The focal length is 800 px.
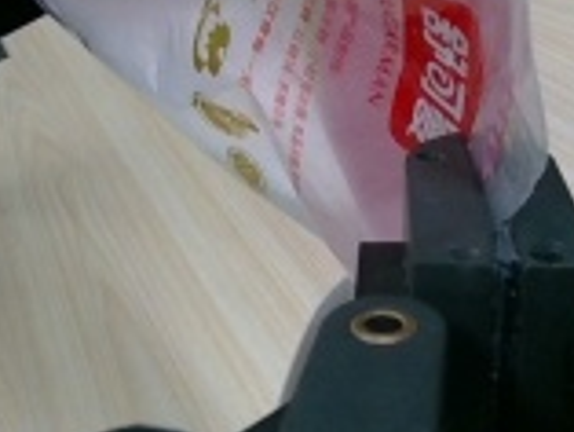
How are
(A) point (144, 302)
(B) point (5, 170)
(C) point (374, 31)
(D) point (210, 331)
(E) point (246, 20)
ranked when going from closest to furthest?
1. (C) point (374, 31)
2. (E) point (246, 20)
3. (D) point (210, 331)
4. (A) point (144, 302)
5. (B) point (5, 170)

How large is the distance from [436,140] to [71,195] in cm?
37.2

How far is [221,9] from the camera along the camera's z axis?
0.484 ft

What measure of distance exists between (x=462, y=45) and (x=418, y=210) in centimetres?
2.7

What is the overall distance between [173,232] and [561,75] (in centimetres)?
21.0

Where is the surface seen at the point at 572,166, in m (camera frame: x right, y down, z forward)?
(0.128, -0.022, 0.343)

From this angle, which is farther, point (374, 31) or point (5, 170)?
point (5, 170)

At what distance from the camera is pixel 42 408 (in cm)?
36.2

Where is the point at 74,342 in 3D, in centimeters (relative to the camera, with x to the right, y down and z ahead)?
(-9.3, 5.6, 38.1)

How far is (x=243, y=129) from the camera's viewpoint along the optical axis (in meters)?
0.161

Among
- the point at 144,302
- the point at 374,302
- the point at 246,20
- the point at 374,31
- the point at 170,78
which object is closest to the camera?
the point at 374,302

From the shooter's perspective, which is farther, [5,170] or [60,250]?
[5,170]

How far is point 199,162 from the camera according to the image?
0.439 metres

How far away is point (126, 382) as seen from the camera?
35.4 centimetres

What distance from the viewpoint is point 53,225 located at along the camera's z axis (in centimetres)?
44.5

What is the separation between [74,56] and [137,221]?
0.194 meters

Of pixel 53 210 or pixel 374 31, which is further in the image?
pixel 53 210

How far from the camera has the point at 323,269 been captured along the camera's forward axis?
0.357 metres

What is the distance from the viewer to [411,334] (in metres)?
0.070

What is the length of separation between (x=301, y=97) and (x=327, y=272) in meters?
0.220

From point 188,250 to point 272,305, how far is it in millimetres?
63

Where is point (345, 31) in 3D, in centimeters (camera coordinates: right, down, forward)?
(0.9, -2.9, 12.1)

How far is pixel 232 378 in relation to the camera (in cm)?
33.6
